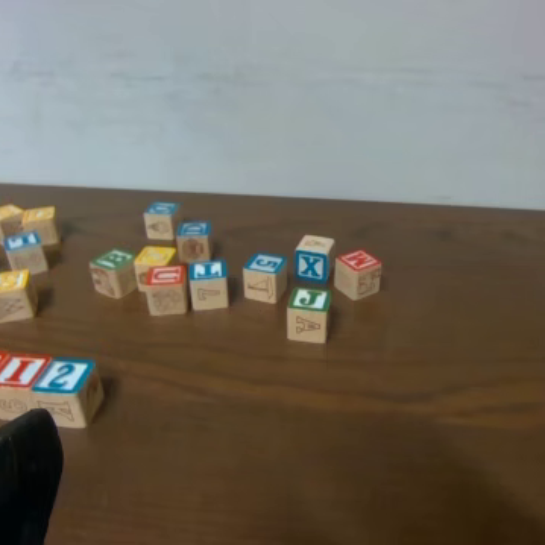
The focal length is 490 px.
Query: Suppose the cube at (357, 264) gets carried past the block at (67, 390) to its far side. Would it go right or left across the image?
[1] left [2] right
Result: 1
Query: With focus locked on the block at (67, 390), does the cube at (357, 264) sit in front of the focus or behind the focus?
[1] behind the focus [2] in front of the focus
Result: 1
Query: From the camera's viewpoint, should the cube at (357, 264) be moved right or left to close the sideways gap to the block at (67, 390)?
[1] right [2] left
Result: 2
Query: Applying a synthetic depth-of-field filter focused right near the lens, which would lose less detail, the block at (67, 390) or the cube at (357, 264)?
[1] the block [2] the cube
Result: 1
